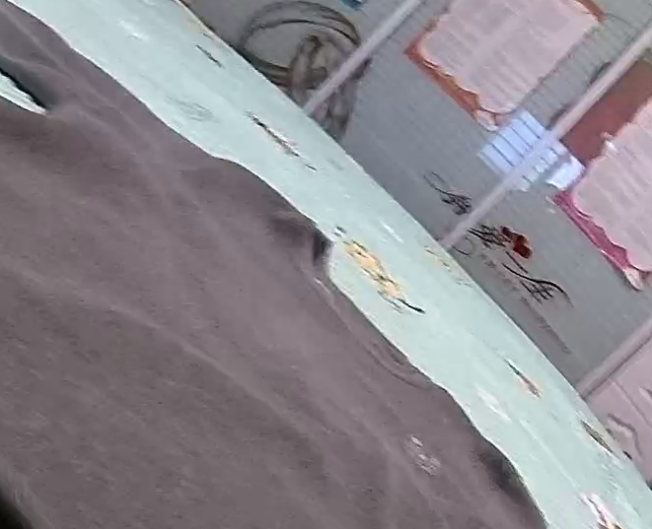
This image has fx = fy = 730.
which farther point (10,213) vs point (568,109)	point (568,109)
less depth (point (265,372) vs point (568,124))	point (265,372)
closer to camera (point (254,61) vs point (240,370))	point (240,370)
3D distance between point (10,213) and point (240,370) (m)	0.13
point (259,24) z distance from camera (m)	2.65
